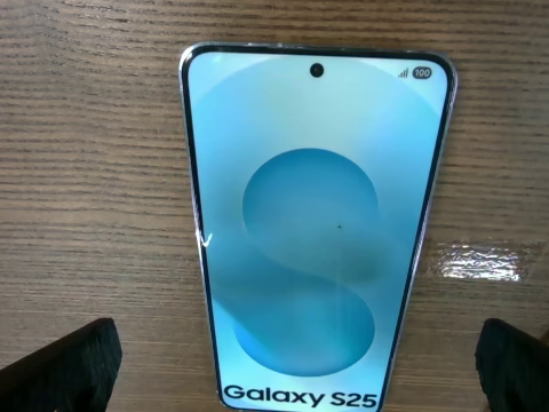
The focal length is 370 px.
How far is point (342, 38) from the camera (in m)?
0.098
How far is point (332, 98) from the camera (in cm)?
9.7
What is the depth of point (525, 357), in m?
0.075
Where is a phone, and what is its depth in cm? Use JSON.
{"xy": [316, 121], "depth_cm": 10.0}
